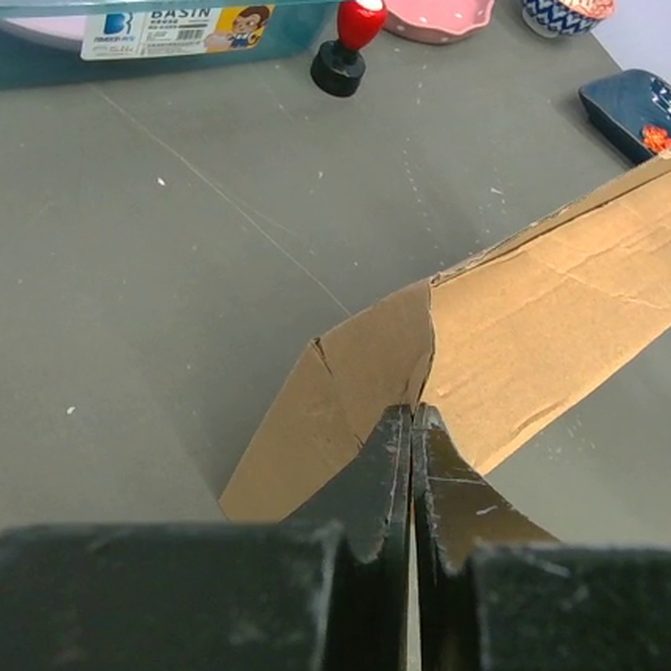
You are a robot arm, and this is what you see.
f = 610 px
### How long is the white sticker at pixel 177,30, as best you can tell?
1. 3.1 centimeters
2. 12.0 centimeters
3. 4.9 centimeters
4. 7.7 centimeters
2

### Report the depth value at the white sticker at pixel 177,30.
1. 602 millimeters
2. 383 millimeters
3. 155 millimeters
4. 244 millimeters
2

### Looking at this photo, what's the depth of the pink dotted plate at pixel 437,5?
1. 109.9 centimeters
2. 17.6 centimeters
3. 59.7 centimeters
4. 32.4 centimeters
3

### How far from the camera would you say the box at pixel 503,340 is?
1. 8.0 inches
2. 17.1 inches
1

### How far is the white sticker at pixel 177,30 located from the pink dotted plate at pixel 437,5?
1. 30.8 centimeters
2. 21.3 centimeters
1

